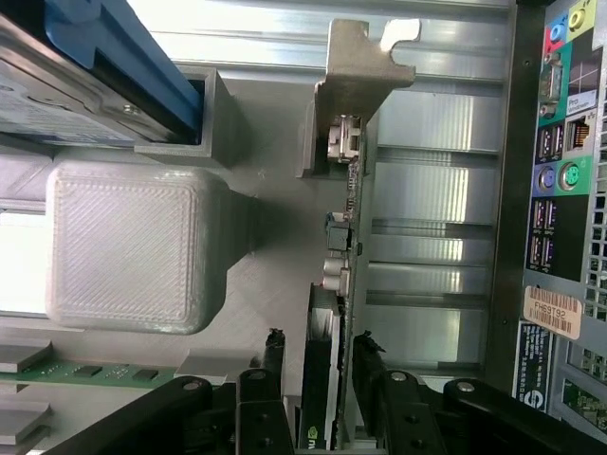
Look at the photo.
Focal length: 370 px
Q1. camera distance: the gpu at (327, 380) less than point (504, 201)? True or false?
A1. true

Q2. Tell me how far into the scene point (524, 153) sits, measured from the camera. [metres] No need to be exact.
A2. about 0.19 m

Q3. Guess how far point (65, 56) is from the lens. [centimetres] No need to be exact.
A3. about 8 cm

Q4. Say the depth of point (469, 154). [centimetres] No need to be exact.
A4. about 21 cm

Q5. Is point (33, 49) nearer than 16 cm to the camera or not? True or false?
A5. true

